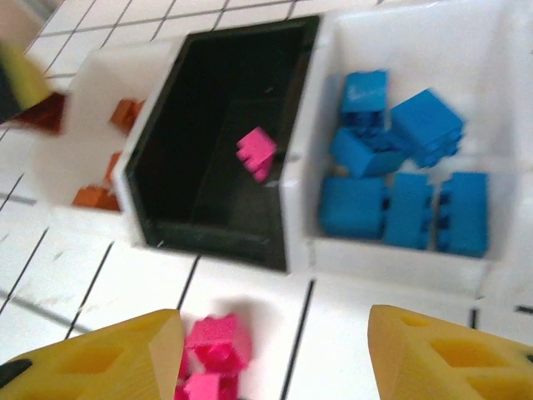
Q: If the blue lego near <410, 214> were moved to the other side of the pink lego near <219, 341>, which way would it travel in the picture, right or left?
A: left
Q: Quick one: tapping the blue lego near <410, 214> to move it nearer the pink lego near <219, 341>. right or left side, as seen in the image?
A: right
